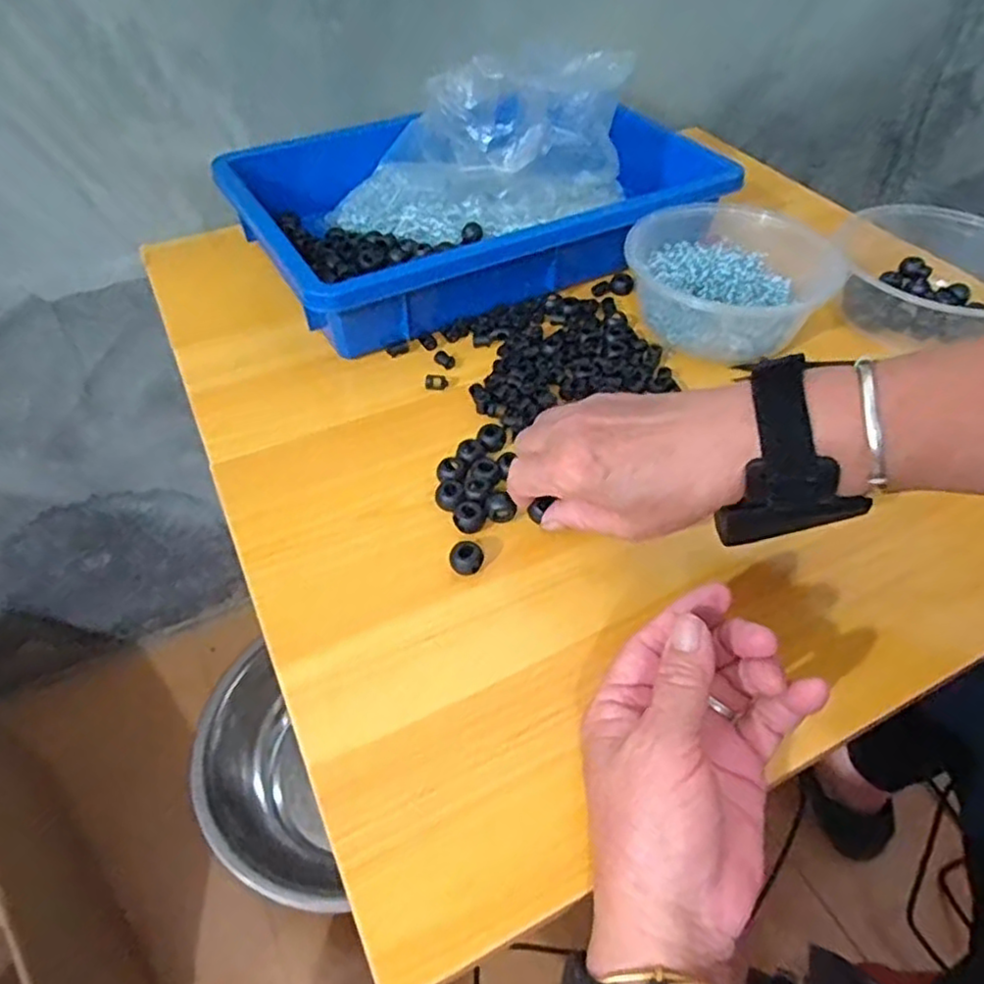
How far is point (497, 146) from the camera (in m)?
0.502
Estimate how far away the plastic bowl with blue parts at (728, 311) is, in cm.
49.4
